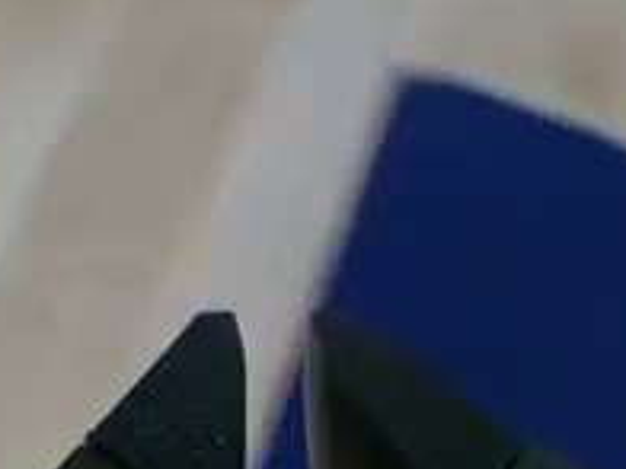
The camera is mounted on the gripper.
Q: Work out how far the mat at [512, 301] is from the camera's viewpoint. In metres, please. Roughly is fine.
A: 0.27
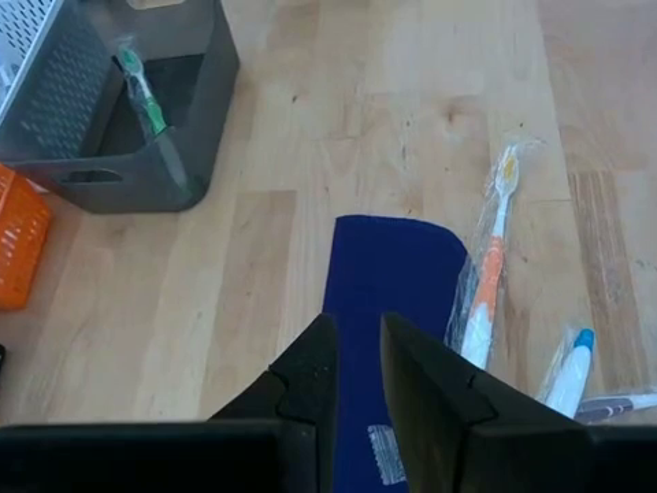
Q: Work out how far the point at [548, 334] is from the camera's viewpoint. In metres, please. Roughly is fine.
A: 0.26
